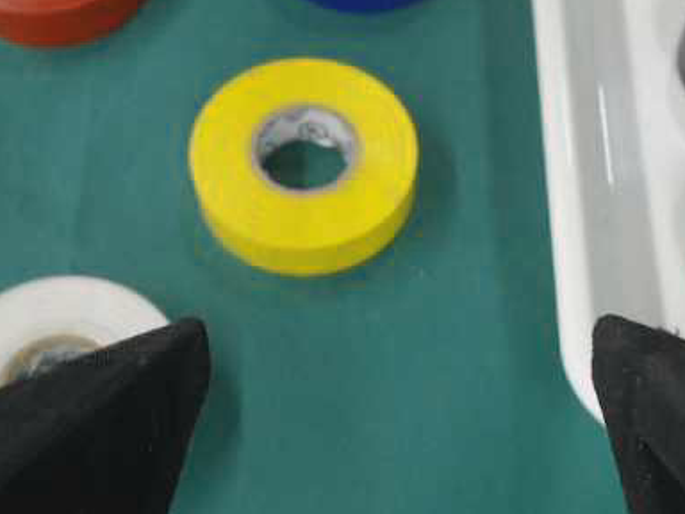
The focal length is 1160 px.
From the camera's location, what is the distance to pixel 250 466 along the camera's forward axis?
34.8 cm

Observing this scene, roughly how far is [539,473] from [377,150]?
0.12 meters

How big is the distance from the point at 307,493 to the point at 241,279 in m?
0.08

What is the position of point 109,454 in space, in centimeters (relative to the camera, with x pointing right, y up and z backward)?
(-2.4, -2.0, -12.0)

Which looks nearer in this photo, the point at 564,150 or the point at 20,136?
the point at 564,150

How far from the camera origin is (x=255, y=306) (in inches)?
14.74

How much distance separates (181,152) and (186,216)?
0.085 ft

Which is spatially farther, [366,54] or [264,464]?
[366,54]

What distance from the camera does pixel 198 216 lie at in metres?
0.39

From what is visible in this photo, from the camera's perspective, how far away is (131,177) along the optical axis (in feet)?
1.31

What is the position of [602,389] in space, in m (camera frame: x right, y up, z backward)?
(0.033, -0.017, -0.146)

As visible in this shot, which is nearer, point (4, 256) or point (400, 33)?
point (4, 256)

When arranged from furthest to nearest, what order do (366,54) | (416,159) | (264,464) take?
(366,54) → (416,159) → (264,464)

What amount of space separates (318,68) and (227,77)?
3.9 cm

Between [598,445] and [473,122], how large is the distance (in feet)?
0.41

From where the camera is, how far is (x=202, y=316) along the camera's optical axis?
373mm

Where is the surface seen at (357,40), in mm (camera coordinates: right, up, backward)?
(6, 79, -425)

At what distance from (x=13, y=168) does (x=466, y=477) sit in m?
0.18

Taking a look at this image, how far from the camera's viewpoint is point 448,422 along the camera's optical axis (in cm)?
35.4

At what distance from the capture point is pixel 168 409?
0.14 m

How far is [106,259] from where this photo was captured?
0.38 meters

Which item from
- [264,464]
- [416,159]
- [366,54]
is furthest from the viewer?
[366,54]

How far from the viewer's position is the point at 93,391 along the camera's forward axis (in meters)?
0.12
